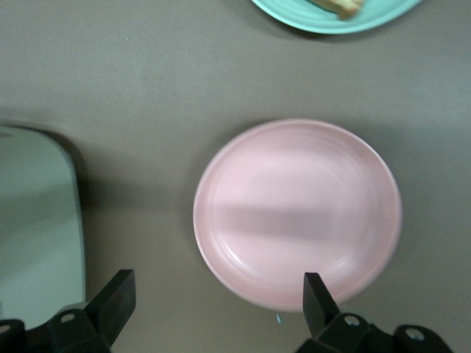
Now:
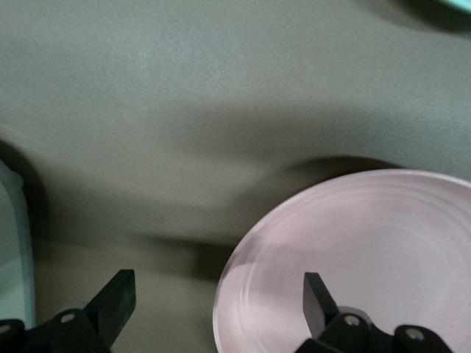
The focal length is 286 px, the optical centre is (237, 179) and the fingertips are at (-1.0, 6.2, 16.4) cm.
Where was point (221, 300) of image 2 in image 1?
[200, 237]
